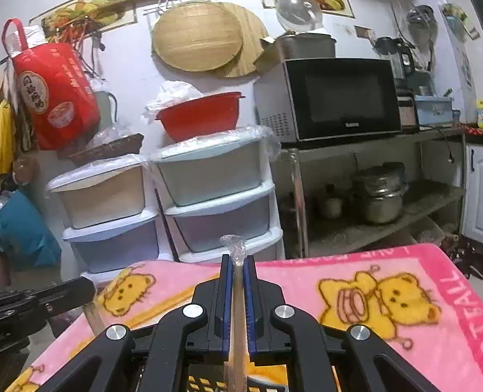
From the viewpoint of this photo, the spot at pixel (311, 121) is 696 mm away.
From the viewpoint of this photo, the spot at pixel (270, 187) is 733 mm away.
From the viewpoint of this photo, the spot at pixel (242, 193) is 712 mm away.
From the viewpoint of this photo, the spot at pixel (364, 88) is 668 mm away.
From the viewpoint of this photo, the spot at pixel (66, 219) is 672 mm away.
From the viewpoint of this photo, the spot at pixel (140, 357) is 61 mm away.
